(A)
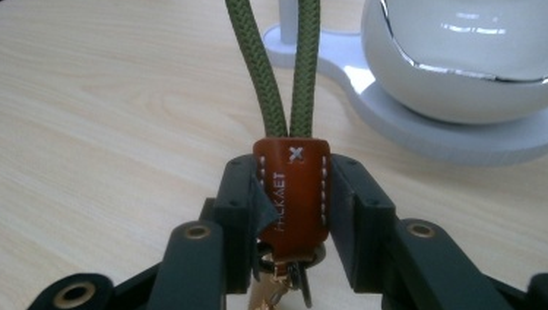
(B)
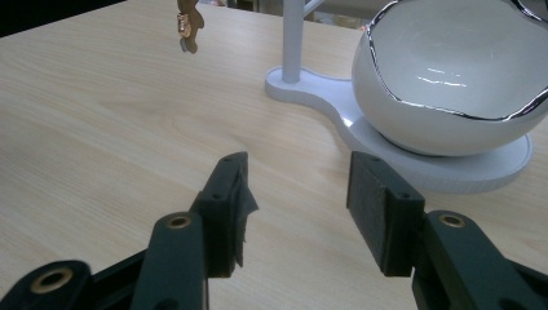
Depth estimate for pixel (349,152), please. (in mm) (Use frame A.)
228mm.
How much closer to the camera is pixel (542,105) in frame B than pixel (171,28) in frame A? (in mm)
194mm.
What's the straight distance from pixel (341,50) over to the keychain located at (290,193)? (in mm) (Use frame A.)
230mm.
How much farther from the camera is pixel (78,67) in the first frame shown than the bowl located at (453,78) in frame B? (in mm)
74mm.
